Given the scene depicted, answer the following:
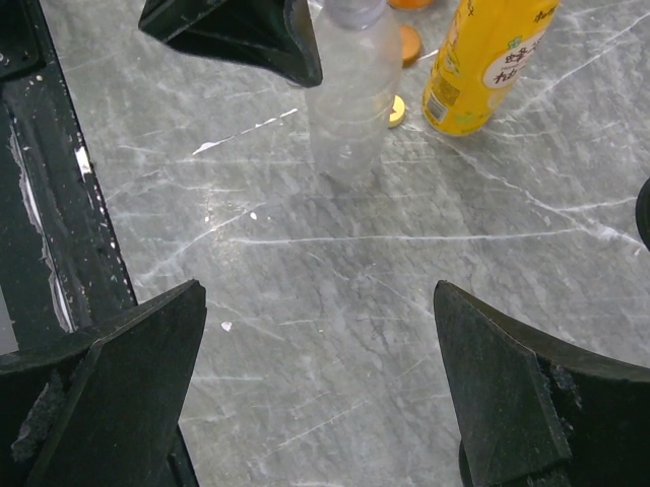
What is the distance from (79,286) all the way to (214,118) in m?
0.211

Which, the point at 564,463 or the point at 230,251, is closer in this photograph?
the point at 564,463

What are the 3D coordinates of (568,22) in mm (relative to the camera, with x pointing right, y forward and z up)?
(239, 400, 222)

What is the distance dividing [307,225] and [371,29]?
0.671ft

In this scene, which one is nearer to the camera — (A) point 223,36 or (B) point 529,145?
(A) point 223,36

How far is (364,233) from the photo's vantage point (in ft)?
1.237

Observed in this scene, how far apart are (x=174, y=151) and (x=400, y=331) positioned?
28.2cm

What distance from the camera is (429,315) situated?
0.363 m

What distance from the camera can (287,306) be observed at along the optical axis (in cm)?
37.0

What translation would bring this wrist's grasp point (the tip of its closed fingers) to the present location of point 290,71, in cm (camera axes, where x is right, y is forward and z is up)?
(-1.5, 4.5, 10.2)

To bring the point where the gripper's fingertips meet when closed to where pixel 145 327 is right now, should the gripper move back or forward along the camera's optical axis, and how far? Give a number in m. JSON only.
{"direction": "back", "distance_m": 0.046}

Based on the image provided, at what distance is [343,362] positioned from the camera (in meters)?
0.360

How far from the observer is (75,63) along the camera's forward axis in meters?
0.421

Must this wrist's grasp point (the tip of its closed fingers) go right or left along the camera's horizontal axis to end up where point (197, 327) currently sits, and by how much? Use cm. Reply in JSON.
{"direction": "left", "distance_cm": 4.2}

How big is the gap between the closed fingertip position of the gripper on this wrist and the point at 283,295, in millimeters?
228

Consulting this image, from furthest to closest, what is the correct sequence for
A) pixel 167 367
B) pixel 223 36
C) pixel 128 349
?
pixel 223 36
pixel 167 367
pixel 128 349

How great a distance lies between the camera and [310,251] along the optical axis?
37.7 centimetres

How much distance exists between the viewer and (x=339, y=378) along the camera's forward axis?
0.358 m

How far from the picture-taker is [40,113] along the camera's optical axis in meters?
0.411

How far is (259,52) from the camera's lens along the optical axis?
18.4 cm

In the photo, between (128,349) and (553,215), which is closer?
(128,349)

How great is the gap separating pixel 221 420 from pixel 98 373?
31.1 cm

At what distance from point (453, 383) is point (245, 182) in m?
0.311

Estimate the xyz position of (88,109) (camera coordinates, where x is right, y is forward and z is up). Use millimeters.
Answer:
(-254, 412, 138)

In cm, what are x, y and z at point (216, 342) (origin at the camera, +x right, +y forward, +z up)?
(-10.7, 36.9, -9.3)

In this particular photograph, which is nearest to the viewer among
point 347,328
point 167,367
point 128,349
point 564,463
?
point 564,463
